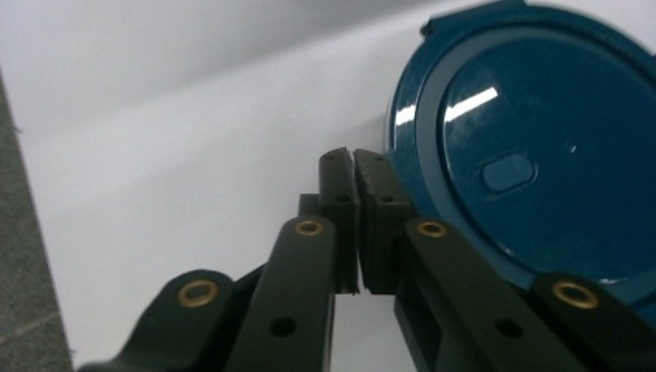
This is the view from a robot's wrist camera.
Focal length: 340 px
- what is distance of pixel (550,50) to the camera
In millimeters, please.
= 148
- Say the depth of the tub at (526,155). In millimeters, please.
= 134
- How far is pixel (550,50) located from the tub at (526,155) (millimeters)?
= 54
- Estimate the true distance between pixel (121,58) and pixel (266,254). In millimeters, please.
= 145
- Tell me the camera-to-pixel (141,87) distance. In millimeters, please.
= 194
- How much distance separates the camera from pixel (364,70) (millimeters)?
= 216
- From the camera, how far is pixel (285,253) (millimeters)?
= 70
